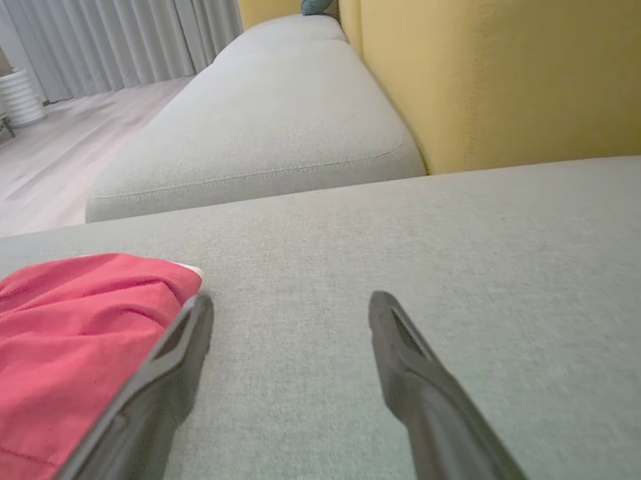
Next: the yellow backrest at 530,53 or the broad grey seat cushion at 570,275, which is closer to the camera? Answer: The broad grey seat cushion.
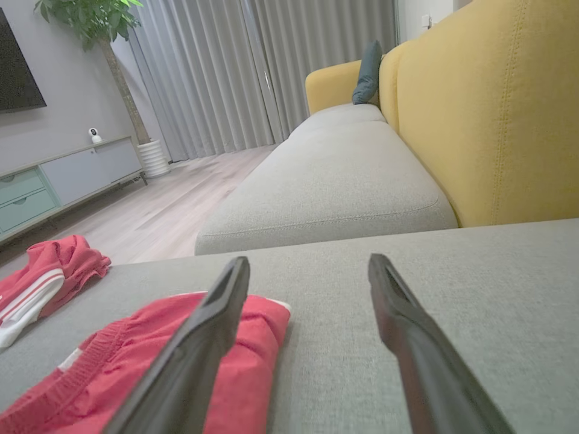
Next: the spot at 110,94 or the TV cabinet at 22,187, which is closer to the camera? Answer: The TV cabinet at 22,187.
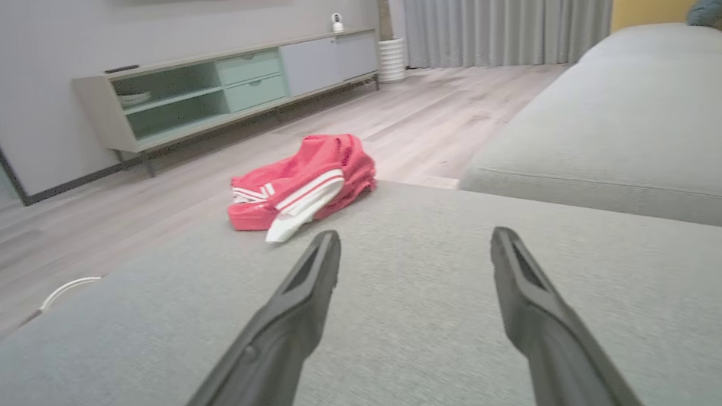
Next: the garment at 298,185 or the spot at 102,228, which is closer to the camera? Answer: The garment at 298,185.
